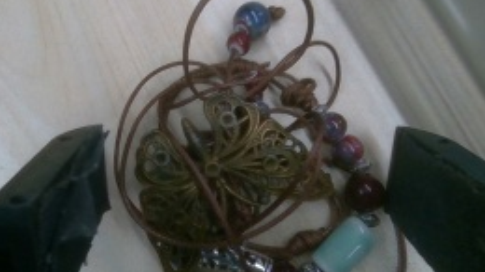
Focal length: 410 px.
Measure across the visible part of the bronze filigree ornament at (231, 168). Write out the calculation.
Actual size: about 6.1 cm
Edges: (127, 206), (346, 128)
Size in pixels = sqrt((346 - 127)^2 + (206 - 128)^2) = 232 px
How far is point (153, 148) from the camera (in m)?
0.096
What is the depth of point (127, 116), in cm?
11.1
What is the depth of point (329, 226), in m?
0.106
